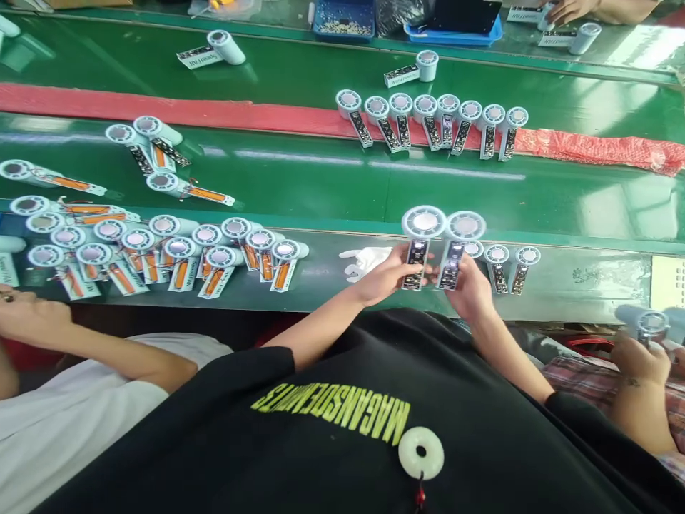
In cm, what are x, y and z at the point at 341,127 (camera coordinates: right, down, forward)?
(0.0, -43.9, 60.0)

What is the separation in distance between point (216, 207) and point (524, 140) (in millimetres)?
844

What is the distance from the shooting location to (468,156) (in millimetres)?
554

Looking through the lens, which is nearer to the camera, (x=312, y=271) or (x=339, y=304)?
(x=339, y=304)

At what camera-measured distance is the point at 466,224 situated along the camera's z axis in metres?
0.279

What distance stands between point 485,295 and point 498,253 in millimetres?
241

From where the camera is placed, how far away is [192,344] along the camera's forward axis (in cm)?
80.8

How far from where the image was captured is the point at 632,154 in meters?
0.419

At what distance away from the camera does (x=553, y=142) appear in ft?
1.552

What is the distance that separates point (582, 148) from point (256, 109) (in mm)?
878

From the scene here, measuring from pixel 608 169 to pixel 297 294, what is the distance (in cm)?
100.0

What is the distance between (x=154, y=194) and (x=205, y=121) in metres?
0.270

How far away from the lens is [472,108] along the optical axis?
477mm

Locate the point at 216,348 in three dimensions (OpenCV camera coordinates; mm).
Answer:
(-341, 347, 781)

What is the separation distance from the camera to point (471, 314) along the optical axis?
0.275m

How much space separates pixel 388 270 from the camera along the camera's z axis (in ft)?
0.918

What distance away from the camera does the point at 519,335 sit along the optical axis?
849 mm

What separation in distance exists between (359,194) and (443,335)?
47.2 cm

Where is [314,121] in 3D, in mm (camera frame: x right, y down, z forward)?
(-66, -453, 614)
